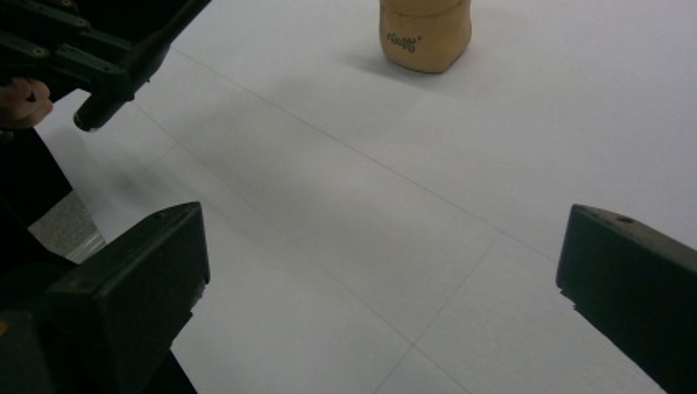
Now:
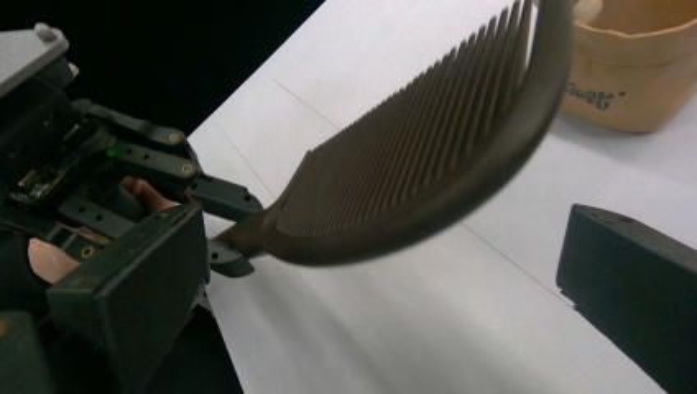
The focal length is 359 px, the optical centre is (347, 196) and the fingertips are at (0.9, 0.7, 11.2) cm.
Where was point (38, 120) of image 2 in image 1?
out of view
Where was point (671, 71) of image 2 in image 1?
[442, 20]
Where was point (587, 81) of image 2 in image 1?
[401, 30]
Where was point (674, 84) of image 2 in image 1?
[445, 33]
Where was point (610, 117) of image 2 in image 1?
[417, 59]
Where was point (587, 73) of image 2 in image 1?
[400, 24]
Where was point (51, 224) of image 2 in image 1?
out of view
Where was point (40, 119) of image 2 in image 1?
out of view
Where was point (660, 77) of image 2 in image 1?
[437, 25]
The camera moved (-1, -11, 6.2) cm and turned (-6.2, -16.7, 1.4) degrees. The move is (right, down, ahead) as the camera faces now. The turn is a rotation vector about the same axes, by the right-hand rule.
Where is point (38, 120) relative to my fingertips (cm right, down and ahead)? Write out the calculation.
Match in image 1: out of view, so can't triangulate
Estimated depth: about 15.8 cm
Right of the camera: about -13.8 cm
Down from the camera: about -3.4 cm
From the fingertips = (right, down, depth) - fingertips = (-13.8, -3.4, 15.8) - (0.9, 0.7, 11.2) = (-14.7, -4.1, 4.6) cm
Is that point where the fingertips would close? no
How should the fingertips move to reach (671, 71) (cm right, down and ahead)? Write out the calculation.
Match in image 1: (442, 20)
Lens distortion: small
Corrected for the turn = (442, 20) rotated by (6.2, 16.7, -1.4) degrees = (573, -65)
Parallax in y = -65 - 71 = -136 px
Pixels from centre = -65 - 196 = -261 px
Depth = (focal length * move down - pixels from centre * move ahead) / parallax = (359 * (-11) - (-261) * 6.2) / (-136) = (-3949 - (-1618.2)) / (-136) = -2330.8 / (-136) = 17.1 cm
Right of the camera: about 15.6 cm
Down from the camera: about -6.0 cm
From the fingertips = (right, down, depth) - fingertips = (15.6, -6.0, 17.1) - (0.9, 0.7, 11.2) = (14.7, -6.7, 5.9) cm
Is that point where the fingertips would close? no
